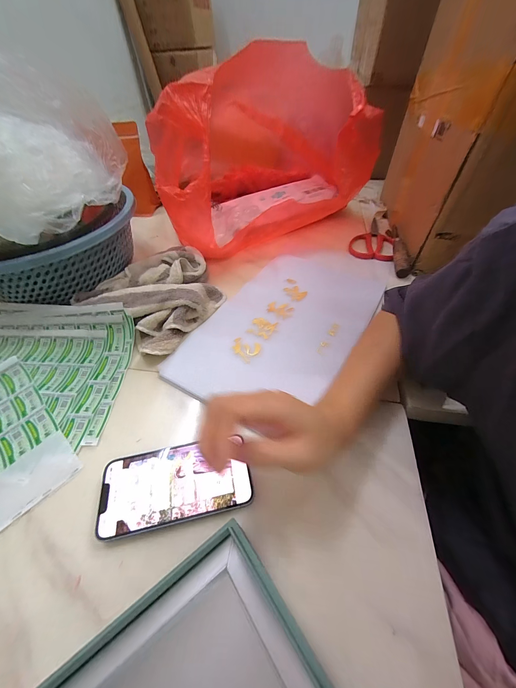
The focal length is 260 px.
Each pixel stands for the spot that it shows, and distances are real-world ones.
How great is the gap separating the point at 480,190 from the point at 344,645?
53.1 cm

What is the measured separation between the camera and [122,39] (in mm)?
1552

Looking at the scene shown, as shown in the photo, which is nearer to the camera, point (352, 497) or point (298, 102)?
point (352, 497)

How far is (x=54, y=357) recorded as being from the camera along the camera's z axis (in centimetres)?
37.6

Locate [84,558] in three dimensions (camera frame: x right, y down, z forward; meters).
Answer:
(-0.155, 0.192, 0.235)

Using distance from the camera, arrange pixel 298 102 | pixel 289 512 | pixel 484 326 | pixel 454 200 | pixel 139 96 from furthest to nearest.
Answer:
1. pixel 139 96
2. pixel 298 102
3. pixel 454 200
4. pixel 289 512
5. pixel 484 326

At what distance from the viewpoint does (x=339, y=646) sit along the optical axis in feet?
0.65

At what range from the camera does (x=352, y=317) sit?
0.41m

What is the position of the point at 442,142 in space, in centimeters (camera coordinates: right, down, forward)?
(29.0, -31.5, 40.7)

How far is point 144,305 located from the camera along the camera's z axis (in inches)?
15.13

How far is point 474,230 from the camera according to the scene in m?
0.40

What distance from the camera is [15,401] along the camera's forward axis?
12.84 inches

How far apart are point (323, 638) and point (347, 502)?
0.316 ft

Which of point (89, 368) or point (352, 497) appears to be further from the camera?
point (89, 368)

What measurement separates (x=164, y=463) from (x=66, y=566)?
0.360 feet

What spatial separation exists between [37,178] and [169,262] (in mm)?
188

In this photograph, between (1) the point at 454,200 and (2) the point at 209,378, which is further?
(1) the point at 454,200

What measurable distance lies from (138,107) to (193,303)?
2305mm

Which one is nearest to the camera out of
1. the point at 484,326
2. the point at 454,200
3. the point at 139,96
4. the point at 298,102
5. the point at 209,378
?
the point at 484,326

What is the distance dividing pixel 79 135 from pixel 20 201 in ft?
0.41

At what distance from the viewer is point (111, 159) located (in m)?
0.39

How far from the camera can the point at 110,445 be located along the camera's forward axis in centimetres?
29.5

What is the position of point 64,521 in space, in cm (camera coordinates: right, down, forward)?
(-18.6, 17.1, 25.2)
